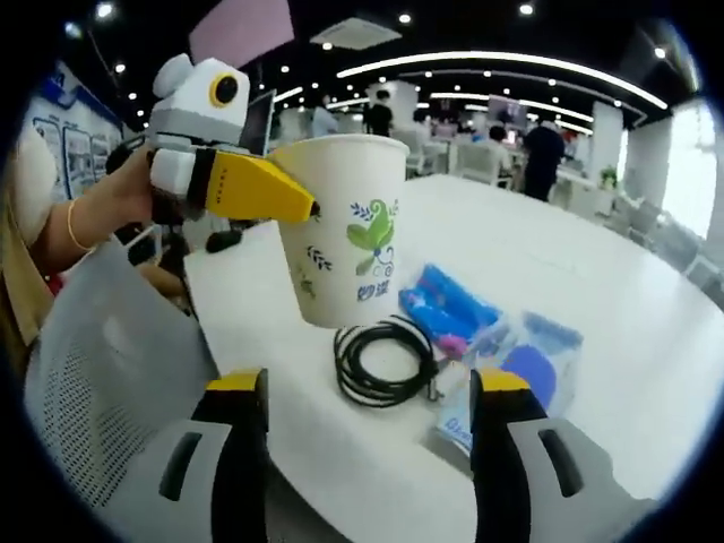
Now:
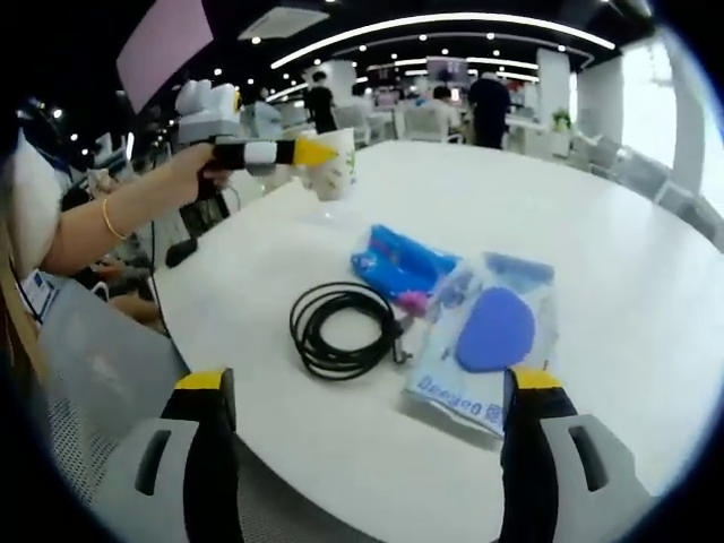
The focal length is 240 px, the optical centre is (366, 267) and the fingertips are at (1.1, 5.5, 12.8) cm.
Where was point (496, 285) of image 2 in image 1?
[528, 343]
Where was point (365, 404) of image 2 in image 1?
[394, 434]
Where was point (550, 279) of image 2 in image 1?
[577, 346]
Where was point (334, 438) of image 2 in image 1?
[356, 459]
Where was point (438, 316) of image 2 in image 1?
[472, 362]
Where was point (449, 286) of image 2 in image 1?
[487, 337]
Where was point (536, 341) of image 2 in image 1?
[555, 399]
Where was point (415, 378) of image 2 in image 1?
[444, 417]
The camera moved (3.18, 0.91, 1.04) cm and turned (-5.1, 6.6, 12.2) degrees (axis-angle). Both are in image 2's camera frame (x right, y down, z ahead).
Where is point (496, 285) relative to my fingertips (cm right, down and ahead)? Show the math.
Same point in image 1: (528, 343)
Lens distortion: too large to triangulate
Depth by eye ≈ 25.0 cm
Right of the camera ≈ 15.0 cm
Down from the camera ≈ 2.1 cm
Offset = (right, down, depth) − fingertips = (15.0, 2.1, 25.0) − (1.1, 5.5, 12.8) = (13.9, -3.4, 12.2) cm
Would the fingertips close on that exact spot? no
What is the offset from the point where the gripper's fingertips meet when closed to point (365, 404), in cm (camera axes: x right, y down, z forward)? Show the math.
Same point in image 1: (394, 434)
Lens distortion: too large to triangulate
Depth by eye ≈ 18.1 cm
Right of the camera ≈ -0.1 cm
Down from the camera ≈ 11.7 cm
Offset = (right, down, depth) − fingertips = (-0.1, 11.7, 18.1) − (1.1, 5.5, 12.8) = (-1.2, 6.2, 5.3) cm
Would the fingertips close on that exact spot? no
